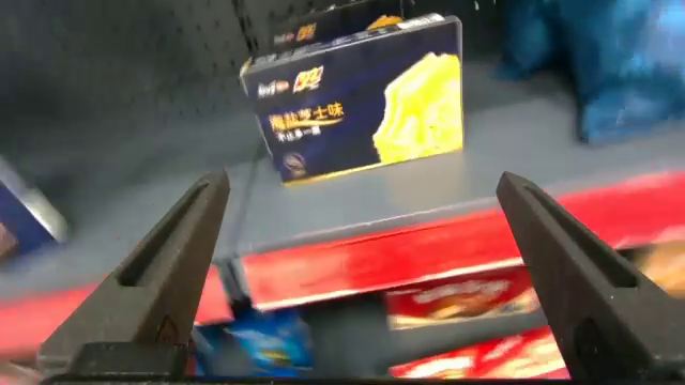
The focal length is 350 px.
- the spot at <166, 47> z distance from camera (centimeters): 46.6
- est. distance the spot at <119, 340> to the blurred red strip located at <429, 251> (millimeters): 216
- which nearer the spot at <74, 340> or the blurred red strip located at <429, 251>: spot at <74, 340>
